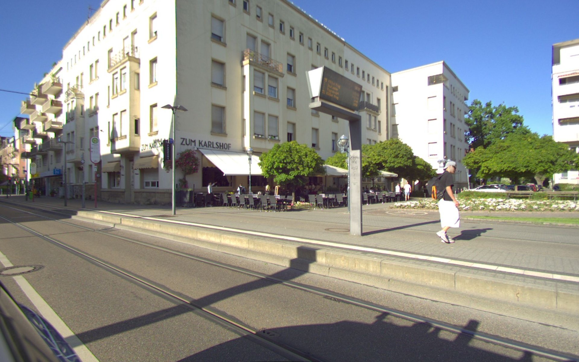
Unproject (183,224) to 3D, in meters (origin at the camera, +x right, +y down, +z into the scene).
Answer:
(-3.19, 1.35, 9.45)

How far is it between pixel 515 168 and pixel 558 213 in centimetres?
1526

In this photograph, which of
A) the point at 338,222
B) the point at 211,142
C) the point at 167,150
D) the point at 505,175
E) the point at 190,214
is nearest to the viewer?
the point at 338,222

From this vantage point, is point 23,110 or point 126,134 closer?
point 126,134

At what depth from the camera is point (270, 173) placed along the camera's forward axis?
19243 millimetres

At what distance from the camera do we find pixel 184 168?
66.8 feet

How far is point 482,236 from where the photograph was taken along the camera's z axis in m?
7.35

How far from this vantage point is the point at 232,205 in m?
18.7

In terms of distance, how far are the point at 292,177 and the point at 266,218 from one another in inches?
276

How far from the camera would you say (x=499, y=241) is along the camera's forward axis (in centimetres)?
646

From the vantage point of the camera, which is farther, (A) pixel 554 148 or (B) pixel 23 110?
(B) pixel 23 110

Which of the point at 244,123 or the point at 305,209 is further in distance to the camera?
the point at 244,123

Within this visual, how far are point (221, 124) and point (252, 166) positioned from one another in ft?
13.4

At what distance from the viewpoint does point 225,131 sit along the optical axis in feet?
75.6

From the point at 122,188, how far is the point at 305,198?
620 inches

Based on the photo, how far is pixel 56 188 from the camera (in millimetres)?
44926

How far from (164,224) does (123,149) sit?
17273mm

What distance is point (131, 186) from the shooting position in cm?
2541

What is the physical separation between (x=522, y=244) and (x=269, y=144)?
2076 centimetres

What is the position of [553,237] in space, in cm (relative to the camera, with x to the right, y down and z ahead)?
(652, 136, 730)

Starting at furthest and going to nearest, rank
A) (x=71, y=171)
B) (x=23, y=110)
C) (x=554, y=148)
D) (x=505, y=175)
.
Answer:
1. (x=23, y=110)
2. (x=71, y=171)
3. (x=505, y=175)
4. (x=554, y=148)

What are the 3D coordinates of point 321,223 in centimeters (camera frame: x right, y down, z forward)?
(121, 142, 1001)

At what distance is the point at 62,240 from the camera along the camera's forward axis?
862 cm
